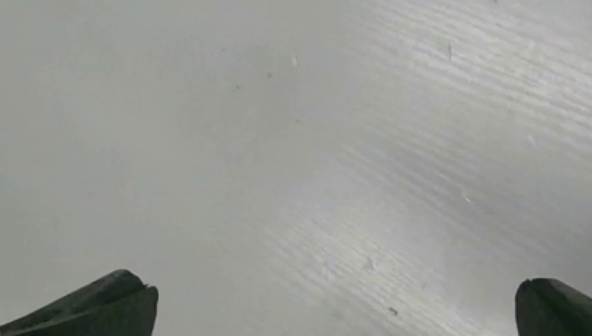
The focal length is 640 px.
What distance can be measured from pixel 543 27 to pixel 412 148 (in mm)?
69

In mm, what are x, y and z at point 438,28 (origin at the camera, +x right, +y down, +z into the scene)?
(58, -56, 259)

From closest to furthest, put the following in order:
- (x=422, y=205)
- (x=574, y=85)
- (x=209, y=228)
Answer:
(x=574, y=85)
(x=422, y=205)
(x=209, y=228)

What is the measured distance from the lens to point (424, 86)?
0.855 ft

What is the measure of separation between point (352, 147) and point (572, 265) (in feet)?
0.331

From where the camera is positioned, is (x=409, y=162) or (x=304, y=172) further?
(x=304, y=172)

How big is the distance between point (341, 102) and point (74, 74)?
0.515 ft

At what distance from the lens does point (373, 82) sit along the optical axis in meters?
0.271

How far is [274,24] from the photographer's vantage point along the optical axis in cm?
29.5

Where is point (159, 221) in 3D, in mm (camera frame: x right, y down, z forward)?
(-67, 27, 321)

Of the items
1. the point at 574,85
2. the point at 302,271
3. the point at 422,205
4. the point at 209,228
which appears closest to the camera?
the point at 574,85

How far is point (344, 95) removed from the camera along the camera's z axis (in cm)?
27.7

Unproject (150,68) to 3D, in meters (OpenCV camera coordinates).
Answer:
(-0.072, -0.049, 0.327)

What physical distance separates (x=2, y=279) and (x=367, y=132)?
0.235 metres

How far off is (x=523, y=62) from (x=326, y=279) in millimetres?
121

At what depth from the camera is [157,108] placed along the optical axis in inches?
12.77

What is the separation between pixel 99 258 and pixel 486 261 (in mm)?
200

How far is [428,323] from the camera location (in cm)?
25.5

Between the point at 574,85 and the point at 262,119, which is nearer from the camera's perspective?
the point at 574,85

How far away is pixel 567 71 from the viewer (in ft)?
0.771

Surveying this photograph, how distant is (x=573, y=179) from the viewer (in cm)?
23.2

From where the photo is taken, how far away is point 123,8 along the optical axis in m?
0.337

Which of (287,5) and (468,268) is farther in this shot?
(287,5)
